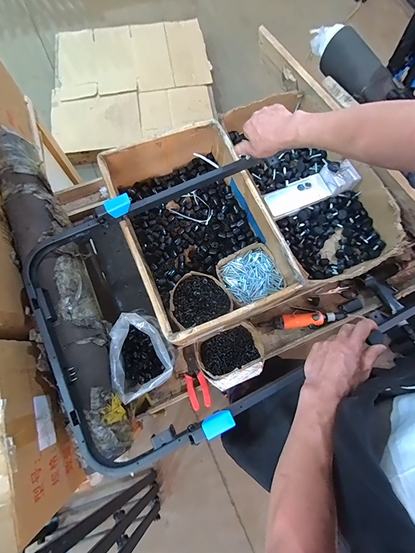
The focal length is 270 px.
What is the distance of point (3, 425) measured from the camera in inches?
17.90

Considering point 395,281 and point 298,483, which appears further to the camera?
point 395,281

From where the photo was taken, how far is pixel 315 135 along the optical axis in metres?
0.456

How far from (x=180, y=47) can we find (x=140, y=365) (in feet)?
6.927

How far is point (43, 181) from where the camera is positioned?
696mm

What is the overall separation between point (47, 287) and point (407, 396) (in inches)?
25.33

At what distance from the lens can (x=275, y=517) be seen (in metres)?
0.340

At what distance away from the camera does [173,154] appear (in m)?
0.812

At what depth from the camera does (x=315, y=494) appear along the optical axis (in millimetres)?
353

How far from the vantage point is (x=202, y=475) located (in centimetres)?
126.6

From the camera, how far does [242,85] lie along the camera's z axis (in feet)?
6.464

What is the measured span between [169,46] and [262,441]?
2324mm

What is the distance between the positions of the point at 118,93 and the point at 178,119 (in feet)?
1.421

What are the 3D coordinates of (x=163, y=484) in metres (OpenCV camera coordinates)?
(-0.204, 0.965, 1.249)

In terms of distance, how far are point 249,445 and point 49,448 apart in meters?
0.489

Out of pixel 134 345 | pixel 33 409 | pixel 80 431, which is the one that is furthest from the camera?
pixel 134 345

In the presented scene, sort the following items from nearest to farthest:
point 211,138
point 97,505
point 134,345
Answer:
point 134,345 → point 211,138 → point 97,505

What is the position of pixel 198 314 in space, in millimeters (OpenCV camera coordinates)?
(-23, 98, 703)

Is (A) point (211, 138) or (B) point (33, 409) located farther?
(A) point (211, 138)

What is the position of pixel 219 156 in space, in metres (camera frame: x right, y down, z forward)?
(0.037, -0.364, 0.817)

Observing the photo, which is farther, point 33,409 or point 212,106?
point 212,106

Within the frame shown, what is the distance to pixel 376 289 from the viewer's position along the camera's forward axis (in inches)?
31.74

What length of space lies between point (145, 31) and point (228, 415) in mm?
2477
